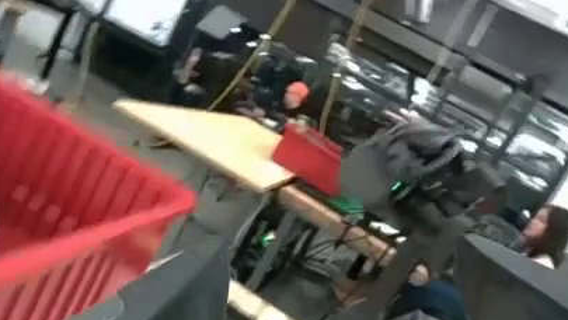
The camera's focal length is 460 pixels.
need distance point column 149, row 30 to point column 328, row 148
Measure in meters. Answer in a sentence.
I get 3.24 m.

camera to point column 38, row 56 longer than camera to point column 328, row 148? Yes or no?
yes

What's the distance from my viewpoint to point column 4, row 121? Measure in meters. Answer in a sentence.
It's roughly 0.74 m from the lens.

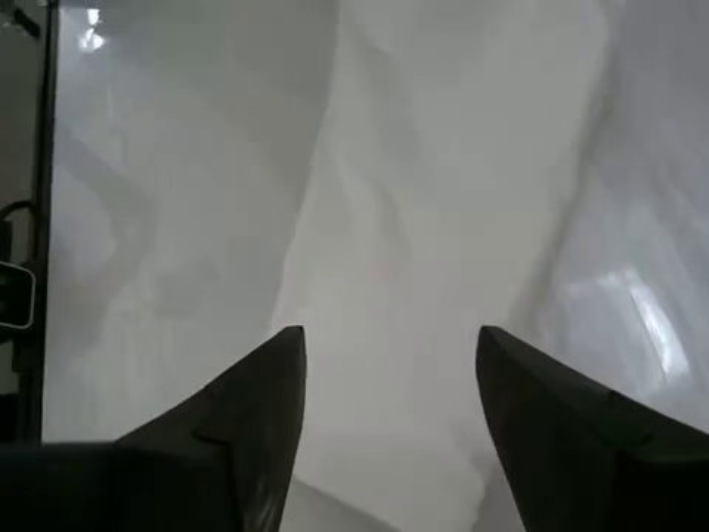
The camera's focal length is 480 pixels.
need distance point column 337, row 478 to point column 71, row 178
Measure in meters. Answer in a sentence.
I get 0.29 m.

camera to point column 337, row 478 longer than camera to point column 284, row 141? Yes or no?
no

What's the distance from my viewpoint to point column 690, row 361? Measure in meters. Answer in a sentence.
It's roughly 0.18 m from the lens.

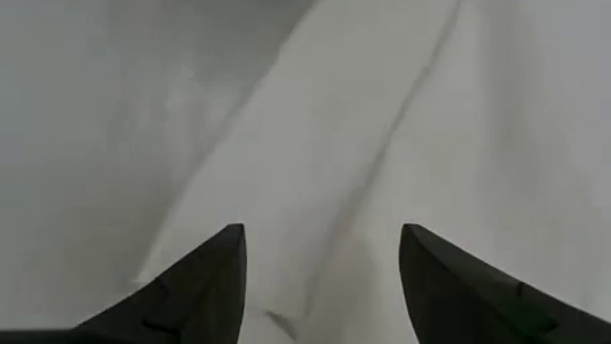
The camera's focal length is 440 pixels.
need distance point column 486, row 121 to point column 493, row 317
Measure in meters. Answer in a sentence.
I get 0.11 m.

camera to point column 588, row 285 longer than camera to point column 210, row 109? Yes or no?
yes

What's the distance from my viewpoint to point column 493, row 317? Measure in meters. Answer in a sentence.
It's roughly 0.07 m from the lens.

